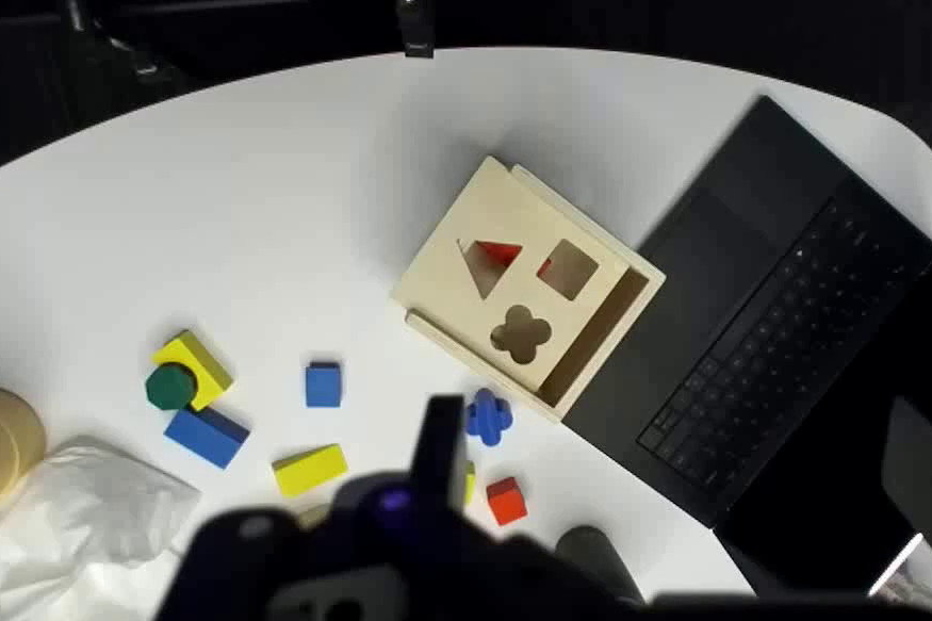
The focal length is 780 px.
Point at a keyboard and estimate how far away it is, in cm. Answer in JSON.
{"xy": [792, 339], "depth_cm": 73.8}
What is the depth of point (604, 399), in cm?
72.8
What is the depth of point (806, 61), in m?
1.535
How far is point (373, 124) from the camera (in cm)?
65.4
